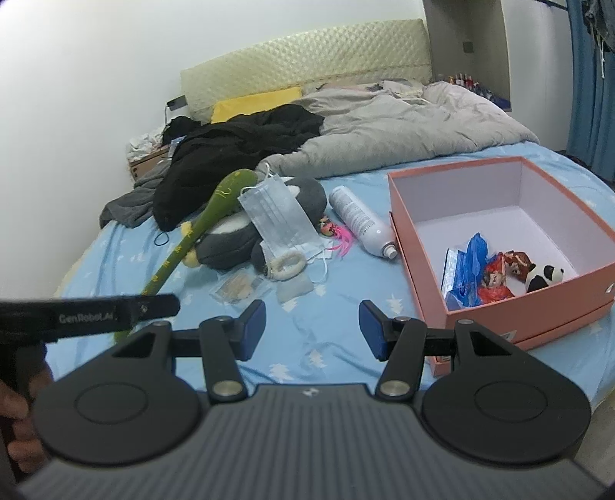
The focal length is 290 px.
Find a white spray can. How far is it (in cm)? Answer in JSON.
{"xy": [376, 237], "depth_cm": 48.2}
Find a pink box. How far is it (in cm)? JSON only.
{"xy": [507, 200], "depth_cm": 50.9}
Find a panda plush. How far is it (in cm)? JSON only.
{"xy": [541, 276], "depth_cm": 29.1}
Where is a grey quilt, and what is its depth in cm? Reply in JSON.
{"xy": [391, 125], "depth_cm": 76.3}
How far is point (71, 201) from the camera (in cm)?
121.1
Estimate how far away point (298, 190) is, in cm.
56.7
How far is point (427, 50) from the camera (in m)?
1.609
